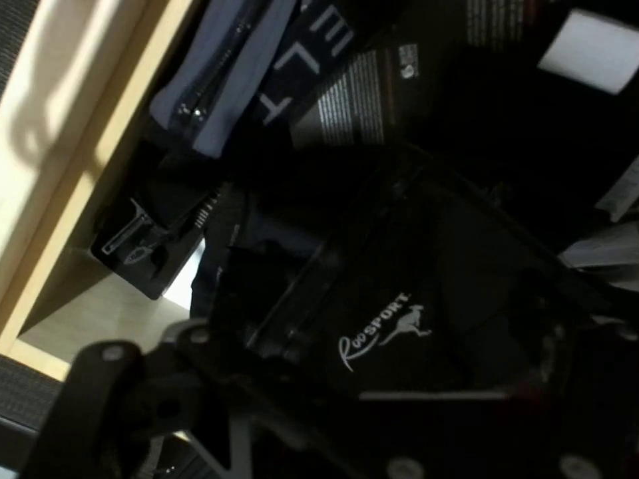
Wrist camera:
Q: For the spot at pixel column 22, row 310 and the spot at pixel column 239, row 20, which is farther from the camera?
A: the spot at pixel column 22, row 310
Q: How much depth separates the black pouch at pixel column 457, row 267 from the spot at pixel column 102, row 261?
A: around 6.9 cm
Q: What distance is the spot at pixel column 15, row 246 from the camera at?
A: around 17.4 cm
Q: Quick one: depth of the spot at pixel column 14, row 158?
A: around 14.9 cm
Q: For this image, determine the depth of the spot at pixel column 56, row 132.
A: around 14.8 cm
Q: is the camera less than 19 cm away from the spot at pixel column 151, row 223
A: no
Q: How far is the black pouch at pixel column 457, row 267 from the spot at pixel column 22, row 310?
A: around 18.8 cm
Q: Say how far the spot at pixel column 151, row 223 is from the spot at pixel column 56, row 132.
A: around 10.4 cm
